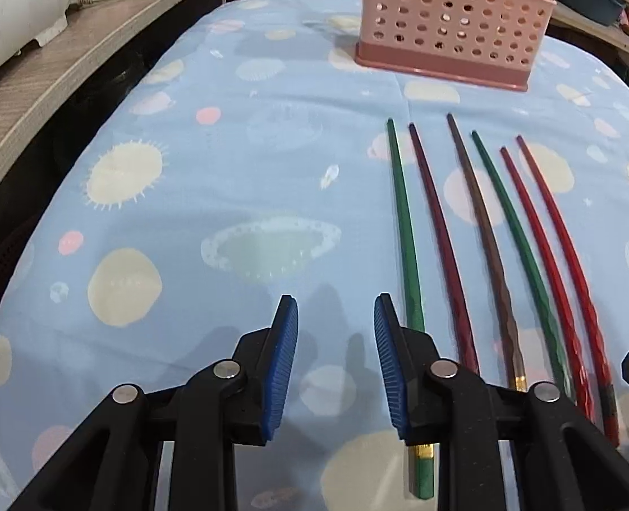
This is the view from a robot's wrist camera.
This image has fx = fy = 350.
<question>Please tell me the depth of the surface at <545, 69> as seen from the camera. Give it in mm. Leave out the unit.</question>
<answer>316</answer>
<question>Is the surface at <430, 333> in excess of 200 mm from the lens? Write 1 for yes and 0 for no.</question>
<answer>0</answer>
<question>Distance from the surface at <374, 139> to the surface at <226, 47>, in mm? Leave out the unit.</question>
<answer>211</answer>
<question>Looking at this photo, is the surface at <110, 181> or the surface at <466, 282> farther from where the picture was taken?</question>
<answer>surface at <110, 181></answer>
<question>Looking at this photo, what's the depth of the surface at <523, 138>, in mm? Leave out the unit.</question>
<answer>235</answer>
